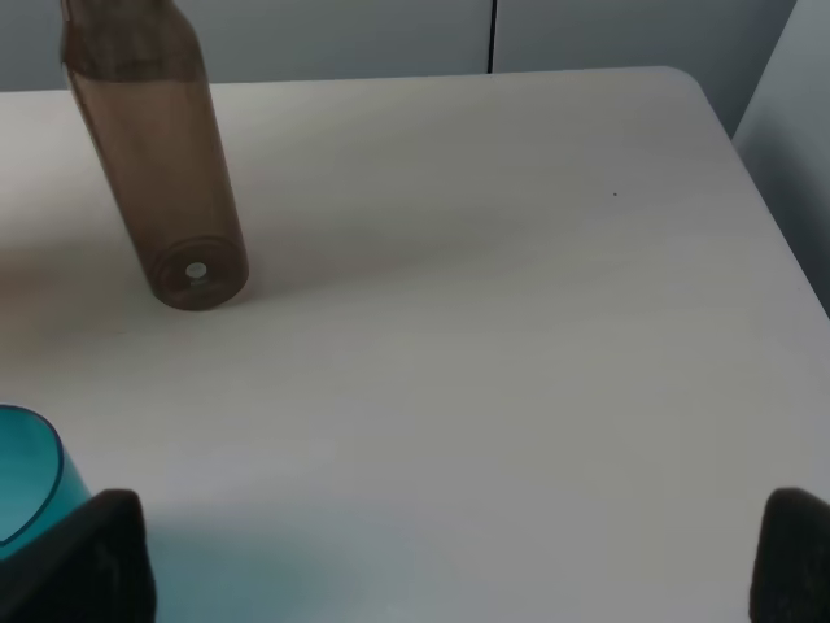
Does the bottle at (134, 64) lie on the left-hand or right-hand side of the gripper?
Left
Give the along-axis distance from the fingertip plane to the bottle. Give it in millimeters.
269 millimeters
